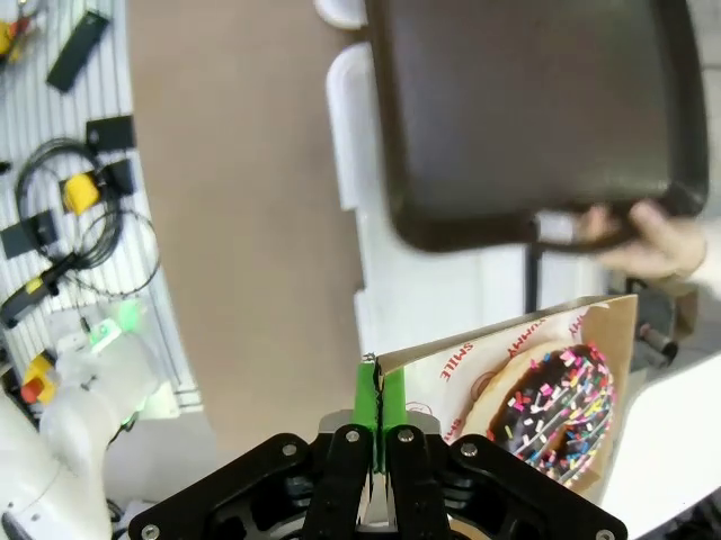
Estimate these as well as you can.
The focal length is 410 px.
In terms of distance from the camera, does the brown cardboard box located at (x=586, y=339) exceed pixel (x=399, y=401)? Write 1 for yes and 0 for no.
1
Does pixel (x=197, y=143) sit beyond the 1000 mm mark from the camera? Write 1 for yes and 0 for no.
0
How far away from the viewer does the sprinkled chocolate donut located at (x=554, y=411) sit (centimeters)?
16.4 cm
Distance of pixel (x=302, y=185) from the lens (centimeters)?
46.5 cm
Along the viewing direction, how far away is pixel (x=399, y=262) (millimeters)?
495 mm
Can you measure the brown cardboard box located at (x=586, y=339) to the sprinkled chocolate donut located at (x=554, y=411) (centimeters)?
4.3 cm
